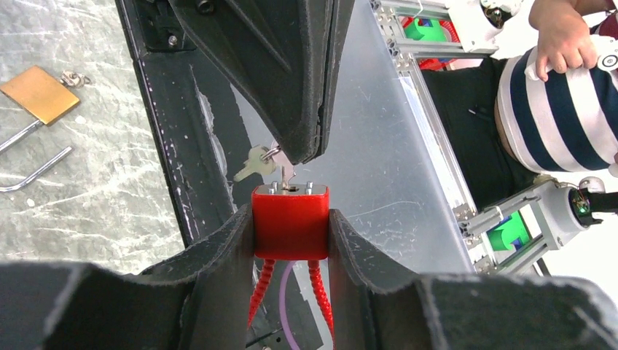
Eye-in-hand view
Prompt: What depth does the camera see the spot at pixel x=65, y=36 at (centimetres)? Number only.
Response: 38.8

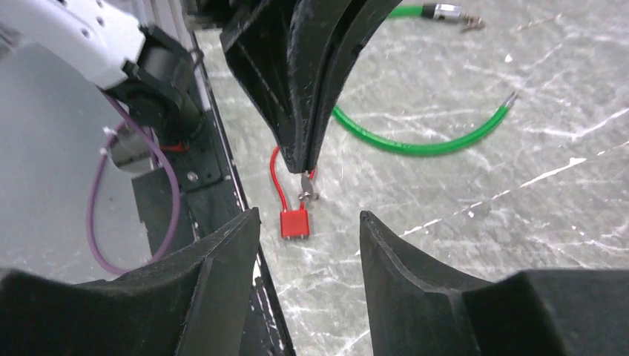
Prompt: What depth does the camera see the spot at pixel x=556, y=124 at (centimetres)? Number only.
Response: 43.9

